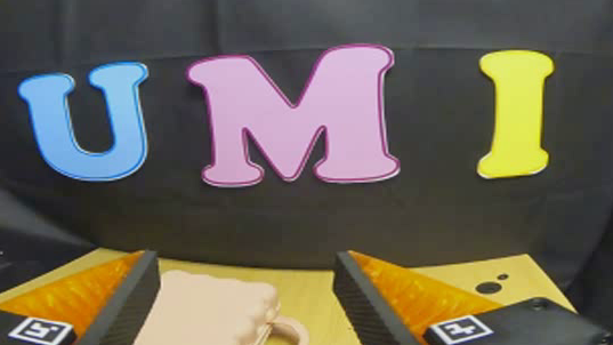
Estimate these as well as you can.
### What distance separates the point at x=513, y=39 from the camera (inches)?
23.2

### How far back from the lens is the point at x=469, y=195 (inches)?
27.3

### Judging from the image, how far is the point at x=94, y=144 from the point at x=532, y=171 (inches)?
36.4

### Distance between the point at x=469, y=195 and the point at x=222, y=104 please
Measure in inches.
20.9

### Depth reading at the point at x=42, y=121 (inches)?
25.0

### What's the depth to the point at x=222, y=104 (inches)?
25.3

